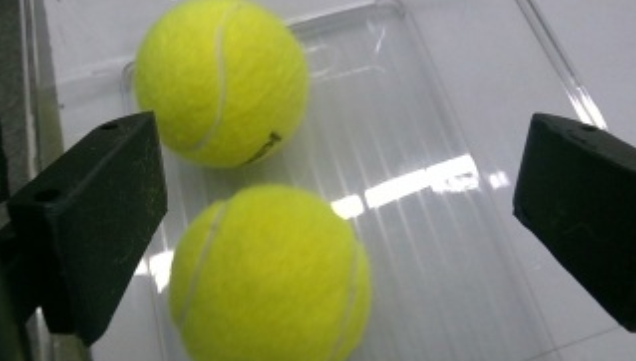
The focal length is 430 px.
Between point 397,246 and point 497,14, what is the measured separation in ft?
0.441

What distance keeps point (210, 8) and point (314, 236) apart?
8.4 cm

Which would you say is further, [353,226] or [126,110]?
[126,110]

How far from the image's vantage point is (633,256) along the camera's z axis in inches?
2.81

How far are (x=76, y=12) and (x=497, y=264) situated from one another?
24.7 cm

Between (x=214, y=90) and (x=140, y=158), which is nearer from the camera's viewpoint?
(x=140, y=158)

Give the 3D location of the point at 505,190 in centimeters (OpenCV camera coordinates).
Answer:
(8.3, 0.4, 19.1)

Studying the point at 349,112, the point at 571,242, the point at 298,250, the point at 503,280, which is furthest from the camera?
the point at 349,112

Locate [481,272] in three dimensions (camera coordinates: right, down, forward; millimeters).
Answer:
(67, 38, 179)

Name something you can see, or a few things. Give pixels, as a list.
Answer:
- clear plastic tray (529, 44)

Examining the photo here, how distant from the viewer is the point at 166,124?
0.146 m

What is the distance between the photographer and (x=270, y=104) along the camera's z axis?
14.7 cm

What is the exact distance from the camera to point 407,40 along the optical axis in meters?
0.219

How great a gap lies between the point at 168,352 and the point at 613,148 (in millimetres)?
165

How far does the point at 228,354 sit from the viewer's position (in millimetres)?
130

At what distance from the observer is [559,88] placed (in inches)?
8.21

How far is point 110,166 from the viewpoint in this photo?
0.078 meters

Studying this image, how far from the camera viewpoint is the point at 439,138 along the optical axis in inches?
7.88
